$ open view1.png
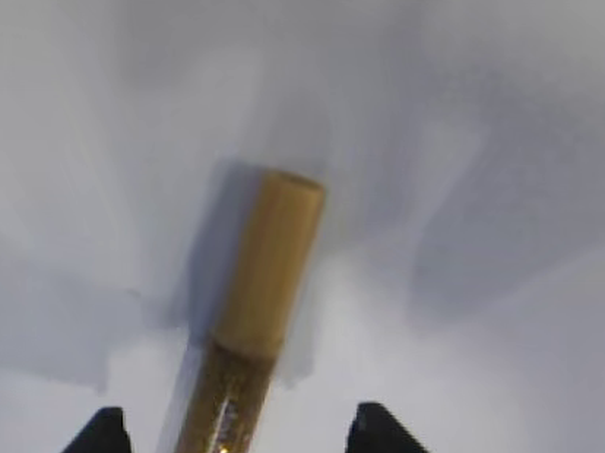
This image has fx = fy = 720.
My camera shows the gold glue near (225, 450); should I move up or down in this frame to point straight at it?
down

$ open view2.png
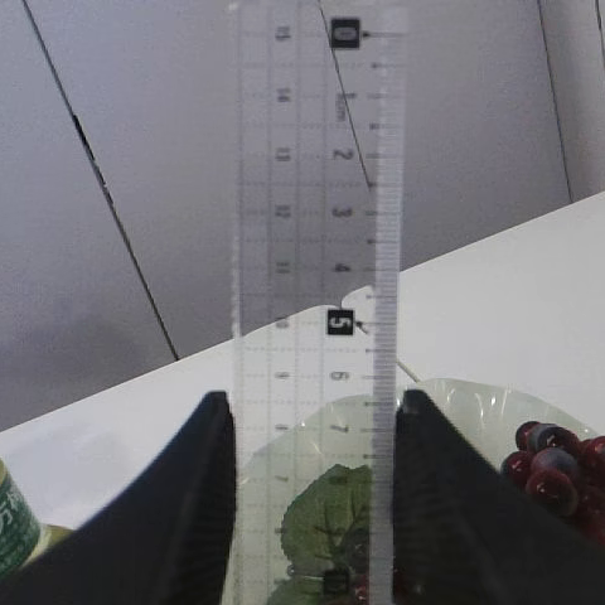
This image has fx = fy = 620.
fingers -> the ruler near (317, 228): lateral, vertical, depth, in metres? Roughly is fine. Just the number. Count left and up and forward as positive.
[+0.00, +0.03, +0.01]

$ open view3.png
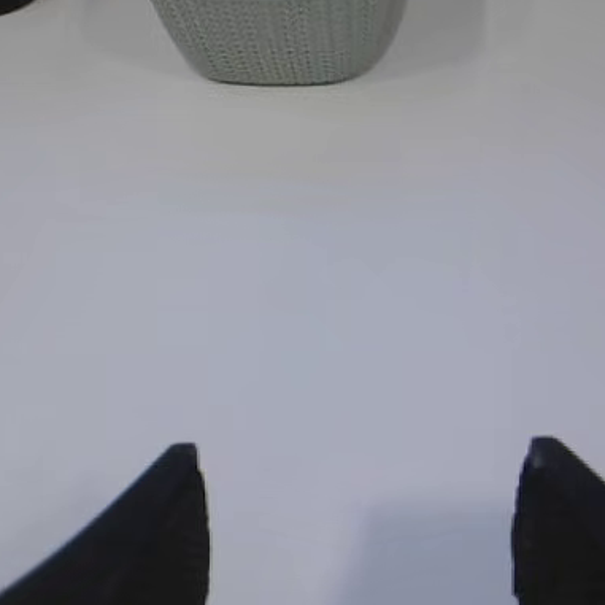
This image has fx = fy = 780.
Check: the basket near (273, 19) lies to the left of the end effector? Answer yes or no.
yes

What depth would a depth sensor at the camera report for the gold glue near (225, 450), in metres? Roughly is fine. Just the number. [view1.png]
0.14

